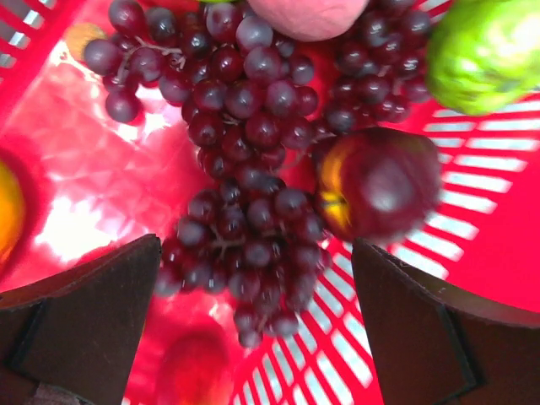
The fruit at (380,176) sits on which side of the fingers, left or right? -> right
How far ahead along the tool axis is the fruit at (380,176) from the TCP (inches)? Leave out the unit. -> 1.8
